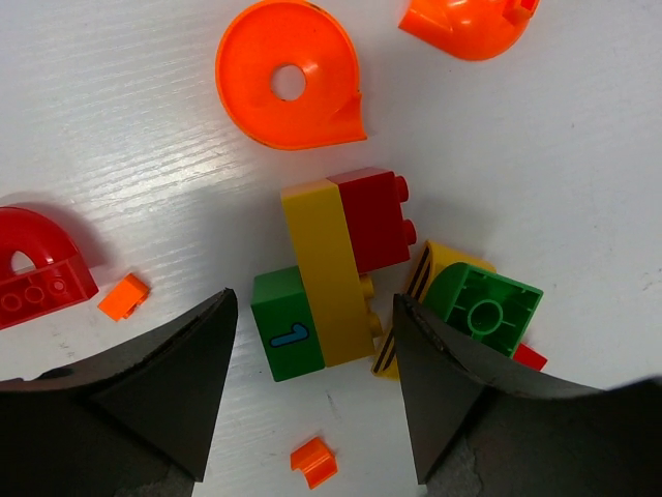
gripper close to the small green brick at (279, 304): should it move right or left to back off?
right
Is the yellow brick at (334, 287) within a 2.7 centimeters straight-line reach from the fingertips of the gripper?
Yes.
